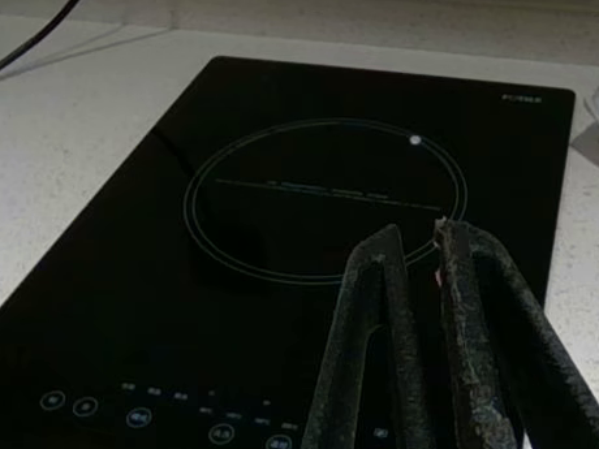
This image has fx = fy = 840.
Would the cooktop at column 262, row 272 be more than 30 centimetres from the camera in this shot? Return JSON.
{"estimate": true}
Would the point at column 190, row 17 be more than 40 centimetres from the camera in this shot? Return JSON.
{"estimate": true}
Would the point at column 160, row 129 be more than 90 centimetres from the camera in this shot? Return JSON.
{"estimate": false}
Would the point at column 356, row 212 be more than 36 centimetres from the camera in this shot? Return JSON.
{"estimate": true}
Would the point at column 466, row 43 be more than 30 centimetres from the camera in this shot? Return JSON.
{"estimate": true}
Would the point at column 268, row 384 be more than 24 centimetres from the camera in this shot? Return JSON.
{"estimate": true}
